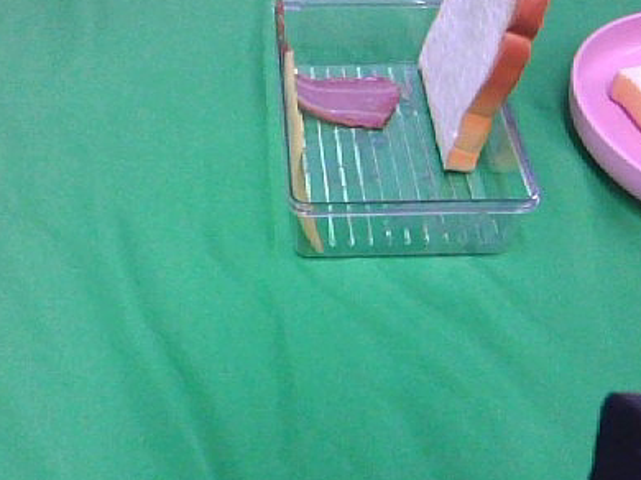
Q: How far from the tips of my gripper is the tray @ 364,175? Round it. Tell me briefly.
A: 15 inches.
